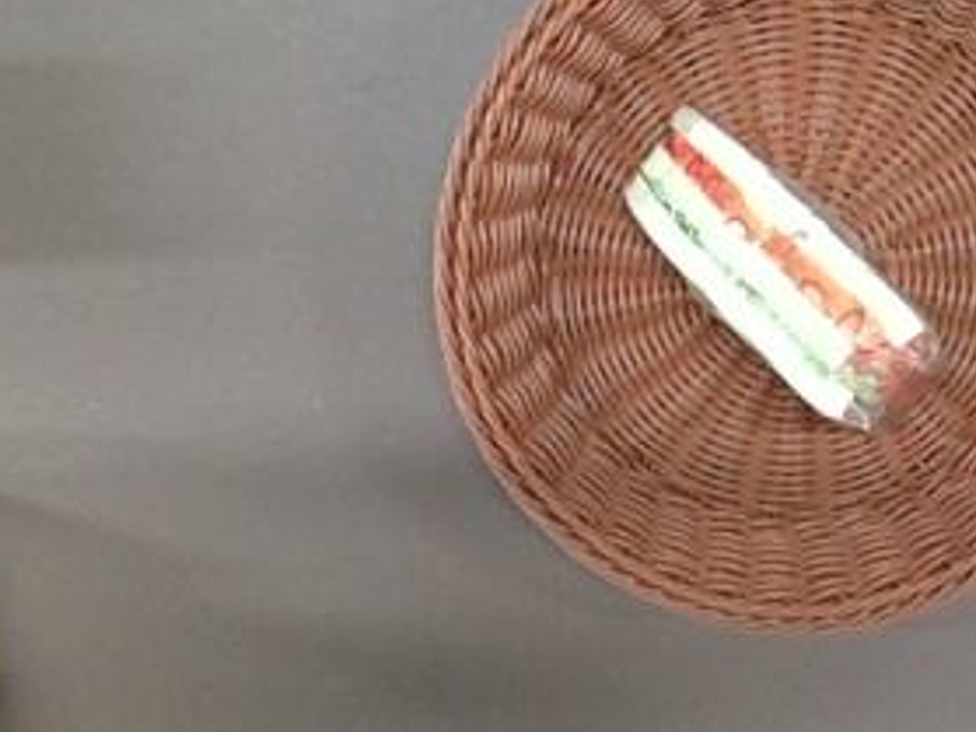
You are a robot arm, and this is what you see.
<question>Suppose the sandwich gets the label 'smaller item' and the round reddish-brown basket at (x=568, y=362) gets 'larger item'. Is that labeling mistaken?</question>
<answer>no</answer>
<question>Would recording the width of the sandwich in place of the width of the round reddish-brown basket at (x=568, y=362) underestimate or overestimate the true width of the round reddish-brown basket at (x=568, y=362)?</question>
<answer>underestimate</answer>
